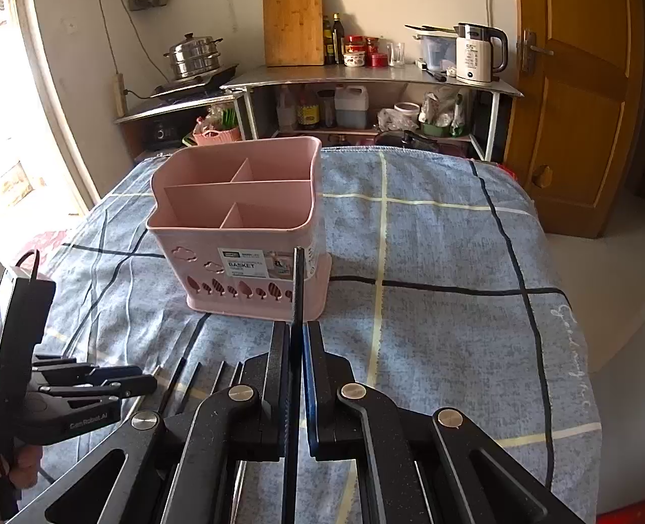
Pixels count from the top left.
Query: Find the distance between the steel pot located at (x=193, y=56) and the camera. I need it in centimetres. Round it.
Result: 110
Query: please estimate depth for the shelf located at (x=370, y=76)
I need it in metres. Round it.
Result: 1.04
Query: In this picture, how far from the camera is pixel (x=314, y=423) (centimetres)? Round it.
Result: 7
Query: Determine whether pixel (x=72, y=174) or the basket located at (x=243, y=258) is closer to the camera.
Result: basket located at (x=243, y=258)
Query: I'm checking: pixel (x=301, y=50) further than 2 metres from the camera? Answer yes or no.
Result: no
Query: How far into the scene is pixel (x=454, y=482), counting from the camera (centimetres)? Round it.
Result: 5
